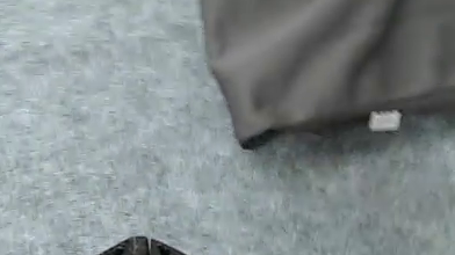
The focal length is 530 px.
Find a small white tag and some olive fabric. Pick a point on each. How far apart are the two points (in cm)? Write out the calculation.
Small white tag: pixel (383, 122), depth ≈ 27.6 cm
Olive fabric: pixel (352, 6), depth ≈ 28.0 cm
Offset in the image plane ≈ 6.3 cm
Depth offset = 28.0 - 27.6 = 0.4 cm
Distance = √(offset in the image plane² + depth offset²) = √(6.3² + 0.4²) = 6.3 cm
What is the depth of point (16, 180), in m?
0.276
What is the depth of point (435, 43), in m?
0.281
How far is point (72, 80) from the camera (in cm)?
28.4
